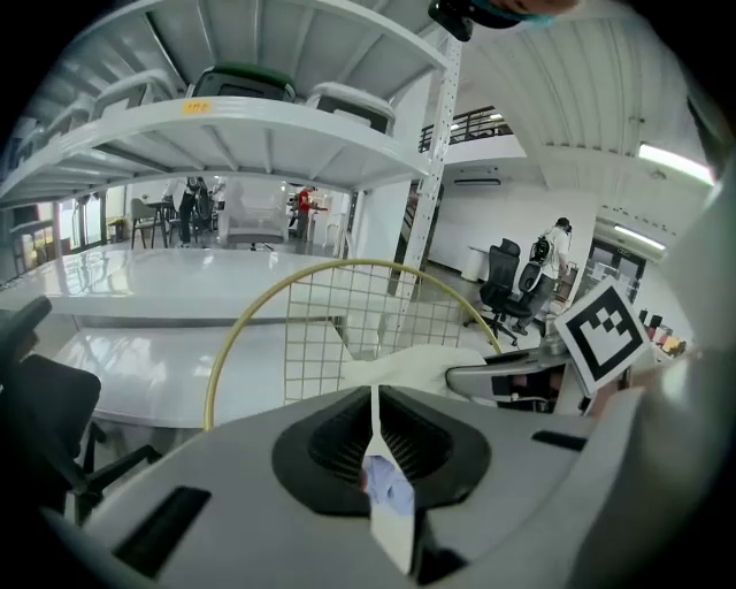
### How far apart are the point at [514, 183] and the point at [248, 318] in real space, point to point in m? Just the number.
5.15

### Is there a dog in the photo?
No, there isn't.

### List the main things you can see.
White shelves, a gold-rimmed wire grid, a black-and-white marker, office chairs, people, ceiling lights

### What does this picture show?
A fisheye view from a gripper facing white metal shelves and a round gold-rimmed wire grid, with people and office chairs in a large white room behind.

